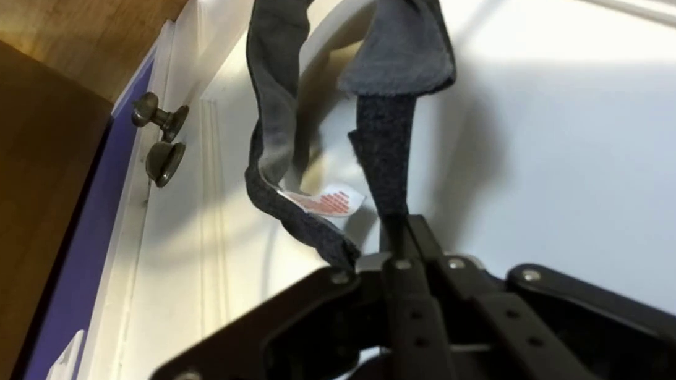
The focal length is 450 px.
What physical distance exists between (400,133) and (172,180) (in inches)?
17.46

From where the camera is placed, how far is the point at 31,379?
651 mm

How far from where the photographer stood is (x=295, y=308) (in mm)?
106

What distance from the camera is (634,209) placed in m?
0.175

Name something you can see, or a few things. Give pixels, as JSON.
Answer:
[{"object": "band", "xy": [386, 152]}]

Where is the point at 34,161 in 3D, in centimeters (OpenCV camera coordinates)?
(-71.2, -6.7, 103.9)

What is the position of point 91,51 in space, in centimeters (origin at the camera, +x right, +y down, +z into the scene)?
(-78.5, -44.1, 142.0)

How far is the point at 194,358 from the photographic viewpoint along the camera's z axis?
0.090 meters

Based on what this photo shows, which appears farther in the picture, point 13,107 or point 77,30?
point 77,30

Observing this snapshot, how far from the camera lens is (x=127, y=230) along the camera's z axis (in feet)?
1.751

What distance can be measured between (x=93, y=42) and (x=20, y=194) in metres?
0.684

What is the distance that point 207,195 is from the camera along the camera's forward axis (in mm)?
441

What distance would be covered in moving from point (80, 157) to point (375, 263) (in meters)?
1.243

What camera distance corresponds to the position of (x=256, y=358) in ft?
0.296

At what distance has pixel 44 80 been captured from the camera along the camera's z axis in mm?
1337

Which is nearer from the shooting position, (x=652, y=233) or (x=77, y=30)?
(x=652, y=233)

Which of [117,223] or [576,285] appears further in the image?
[117,223]

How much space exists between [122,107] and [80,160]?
1.109ft
